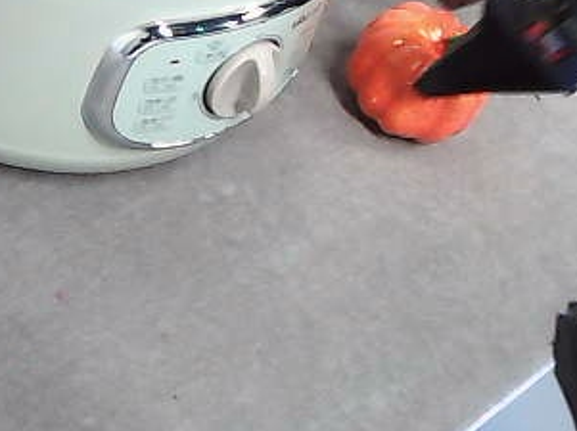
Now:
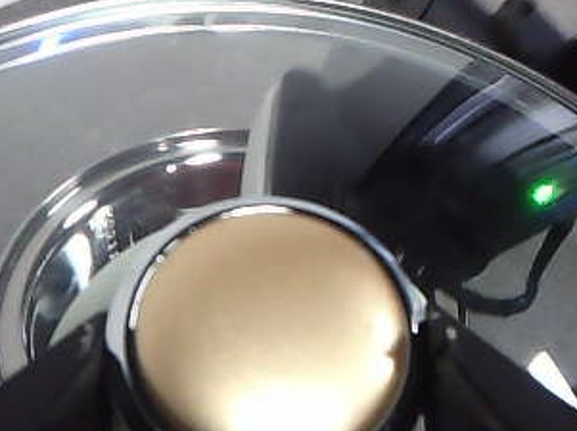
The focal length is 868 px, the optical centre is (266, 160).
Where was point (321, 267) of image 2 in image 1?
out of view
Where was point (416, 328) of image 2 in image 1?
moved
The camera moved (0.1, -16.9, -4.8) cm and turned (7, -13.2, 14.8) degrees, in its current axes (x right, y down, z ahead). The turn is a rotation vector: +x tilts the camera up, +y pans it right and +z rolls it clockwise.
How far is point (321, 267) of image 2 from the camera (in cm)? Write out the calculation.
Match in image 1: out of view, so can't triangulate
Depth by eye ≈ 11.9 cm
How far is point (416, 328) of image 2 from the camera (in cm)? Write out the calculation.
Match in image 1: it moved, so can't triangulate
Depth by eye ≈ 12.0 cm
